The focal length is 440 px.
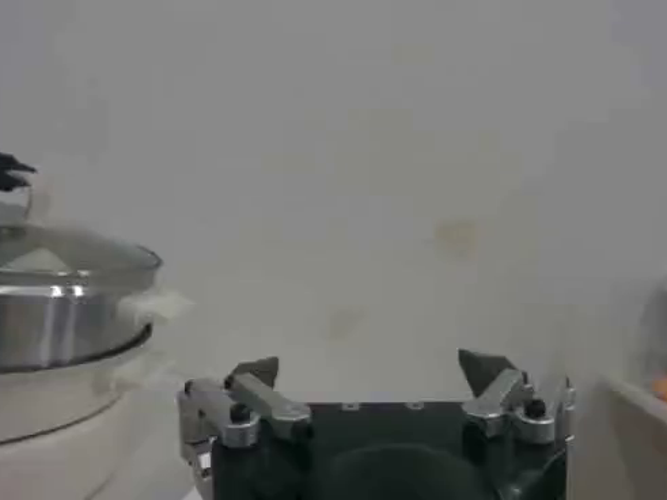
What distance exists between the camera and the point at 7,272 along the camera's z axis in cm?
31.3

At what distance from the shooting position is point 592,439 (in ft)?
2.342

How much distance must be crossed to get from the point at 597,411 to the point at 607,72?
1.790 ft

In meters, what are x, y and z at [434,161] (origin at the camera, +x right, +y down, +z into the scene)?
(0.158, -0.139, 0.690)

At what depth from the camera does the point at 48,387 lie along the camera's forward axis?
340 mm

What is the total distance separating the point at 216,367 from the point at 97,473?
1.048 ft

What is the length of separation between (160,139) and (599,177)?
0.696 m

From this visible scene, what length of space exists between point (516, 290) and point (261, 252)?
0.414m

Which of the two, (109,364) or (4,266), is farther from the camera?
(109,364)

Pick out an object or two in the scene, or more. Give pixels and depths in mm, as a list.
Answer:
- steamer (10, 326): 314 mm

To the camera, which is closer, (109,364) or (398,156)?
(109,364)

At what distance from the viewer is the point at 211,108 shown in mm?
701

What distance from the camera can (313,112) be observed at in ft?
2.277

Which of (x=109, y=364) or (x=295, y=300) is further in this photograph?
(x=295, y=300)

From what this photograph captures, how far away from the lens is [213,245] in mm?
722

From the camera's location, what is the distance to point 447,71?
2.233 feet

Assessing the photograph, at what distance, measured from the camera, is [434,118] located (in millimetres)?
686

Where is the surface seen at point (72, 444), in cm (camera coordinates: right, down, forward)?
(-21.5, 16.1, 36.7)
